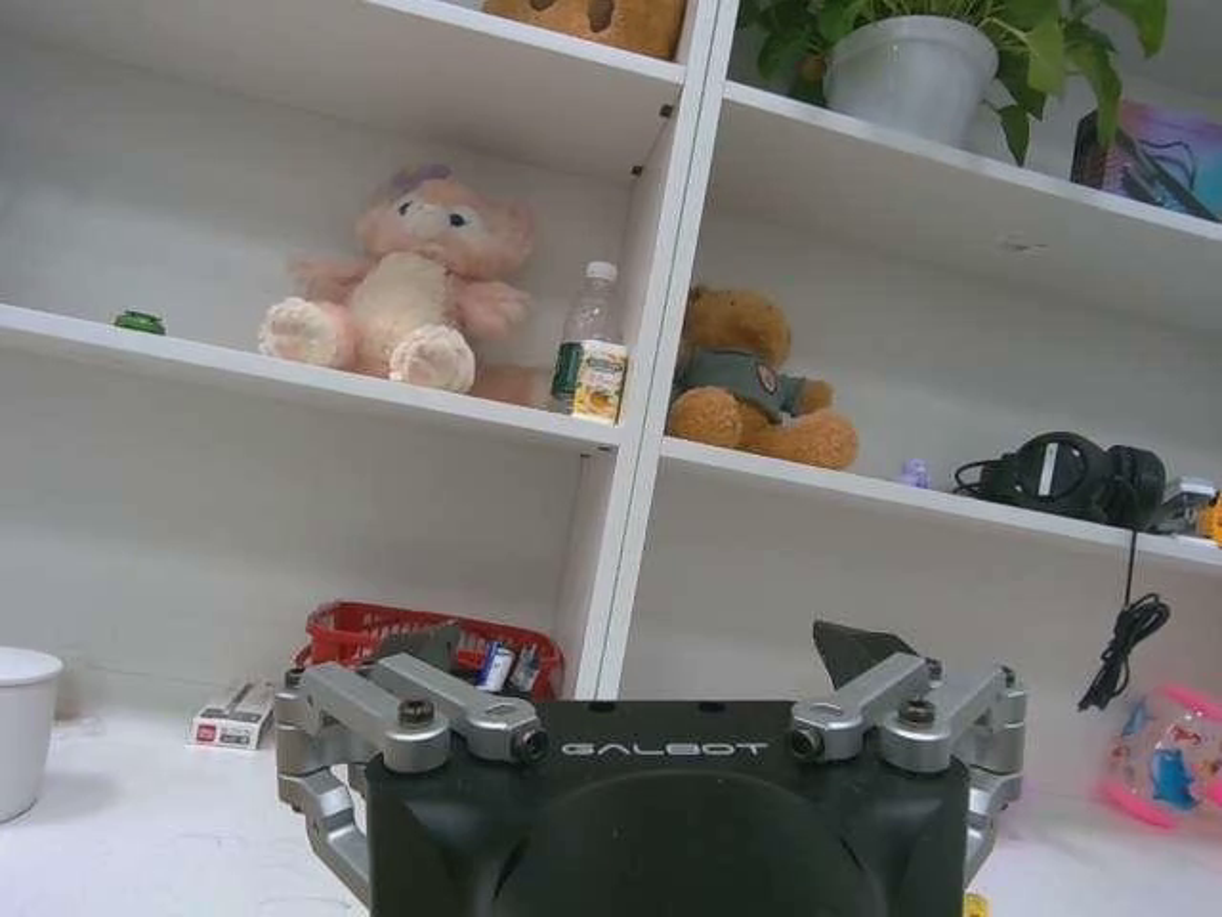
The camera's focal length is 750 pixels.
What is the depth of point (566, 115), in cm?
77.7
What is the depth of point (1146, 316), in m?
1.023
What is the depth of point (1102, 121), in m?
0.780
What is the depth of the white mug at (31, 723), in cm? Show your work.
Actual size ≈ 10.1 cm
Opposite edges: (31, 650), (31, 805)
Size in pixels = 805 − 650 = 155 px
Depth = focal length × actual size ÷ size in pixels = 750 × 10.1 ÷ 155 = 48.9 cm
